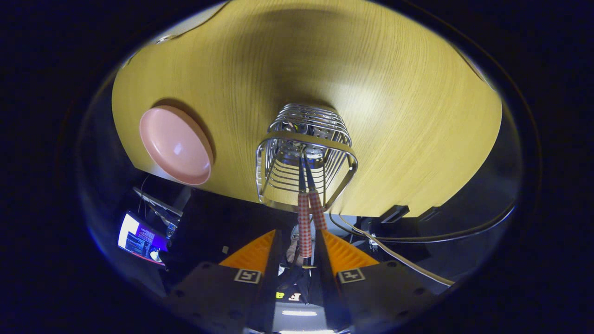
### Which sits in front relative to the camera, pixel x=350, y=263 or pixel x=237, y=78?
pixel x=350, y=263

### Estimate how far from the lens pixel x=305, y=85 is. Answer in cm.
14.7 cm

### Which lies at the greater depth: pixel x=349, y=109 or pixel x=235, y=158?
pixel x=235, y=158

